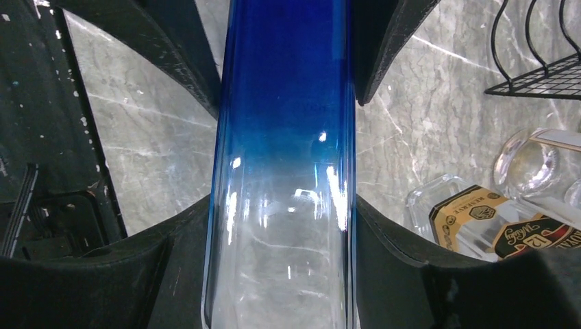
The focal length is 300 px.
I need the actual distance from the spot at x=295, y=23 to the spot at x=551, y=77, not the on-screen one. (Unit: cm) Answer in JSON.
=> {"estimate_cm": 32.3}
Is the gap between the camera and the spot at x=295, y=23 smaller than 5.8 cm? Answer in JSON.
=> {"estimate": false}
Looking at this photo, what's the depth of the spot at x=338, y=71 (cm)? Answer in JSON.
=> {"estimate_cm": 12.4}
